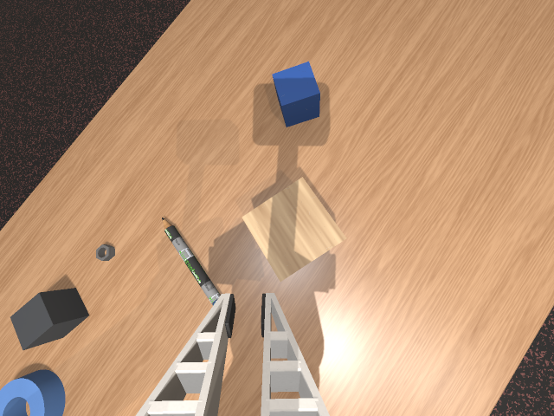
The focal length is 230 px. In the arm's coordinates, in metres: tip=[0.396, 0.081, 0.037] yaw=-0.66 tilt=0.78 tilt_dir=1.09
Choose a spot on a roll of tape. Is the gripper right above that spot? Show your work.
Roll of tape: at (36, 393)
Going straight down, the gripper lands at: (281, 279)
Offset right in the image: about -0.238 m
Offset up in the image: about -0.105 m
Image right, in the arm's axes = (cos(yaw), sin(yaw)) = (cos(-0.66), sin(-0.66)) = (0.790, -0.613)
Image up, in the arm's axes = (-sin(yaw), cos(yaw)) = (0.613, 0.790)
Move = offset right * image right + offset up * image up = -0.238 * (0.790, -0.613) + (-0.105) * (0.613, 0.790) = (-0.252, 0.063) m
Goal = tip + move = (0.396, 0.081) + (-0.252, 0.063) = (0.144, 0.144) m
Distance to move = sqrt((-0.252)^2 + 0.063^2) = 0.260 m
Lined up (within 0.02 m)? 0.260 >= 0.02, so no
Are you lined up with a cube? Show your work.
Cube: at (293, 229)
Going straight down, the gripper lands at: (281, 279)
Offset right in the image: about 0.018 m
Offset up in the image: about 0.042 m
Image right, in the arm's axes = (cos(yaw), sin(yaw)) = (cos(-0.66), sin(-0.66)) = (0.790, -0.613)
Image up, in the arm's axes = (-sin(yaw), cos(yaw)) = (0.613, 0.790)
Move = offset right * image right + offset up * image up = 0.018 * (0.790, -0.613) + 0.042 * (0.613, 0.790) = (0.040, 0.022) m
Goal = tip + move = (0.396, 0.081) + (0.040, 0.022) = (0.436, 0.103) m
Distance to move = sqrt(0.040^2 + 0.022^2) = 0.046 m
Lined up (within 0.02 m)? 0.046 >= 0.02, so no
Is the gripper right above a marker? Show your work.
Marker: at (191, 262)
Going straight down, the gripper lands at: (281, 279)
Offset right in the image: about -0.090 m
Offset up in the image: about 0.017 m
Image right, in the arm's axes = (cos(yaw), sin(yaw)) = (cos(-0.66), sin(-0.66)) = (0.790, -0.613)
Image up, in the arm's axes = (-sin(yaw), cos(yaw)) = (0.613, 0.790)
Move = offset right * image right + offset up * image up = -0.090 * (0.790, -0.613) + 0.017 * (0.613, 0.790) = (-0.061, 0.069) m
Goal = tip + move = (0.396, 0.081) + (-0.061, 0.069) = (0.335, 0.150) m
Distance to move = sqrt((-0.061)^2 + 0.069^2) = 0.092 m
Lined up (within 0.02 m)? 0.092 >= 0.02, so no
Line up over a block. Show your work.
Block: at (297, 94)
Going straight down, the gripper lands at: (281, 279)
Offset right in the image: about 0.024 m
Offset up in the image: about 0.175 m
Image right, in the arm's axes = (cos(yaw), sin(yaw)) = (cos(-0.66), sin(-0.66)) = (0.790, -0.613)
Image up, in the arm's axes = (-sin(yaw), cos(yaw)) = (0.613, 0.790)
Move = offset right * image right + offset up * image up = 0.024 * (0.790, -0.613) + 0.175 * (0.613, 0.790) = (0.126, 0.124) m
Goal = tip + move = (0.396, 0.081) + (0.126, 0.124) = (0.522, 0.205) m
Distance to move = sqrt(0.126^2 + 0.124^2) = 0.177 m
Lined up already (within 0.02 m)? 0.177 >= 0.02, so no
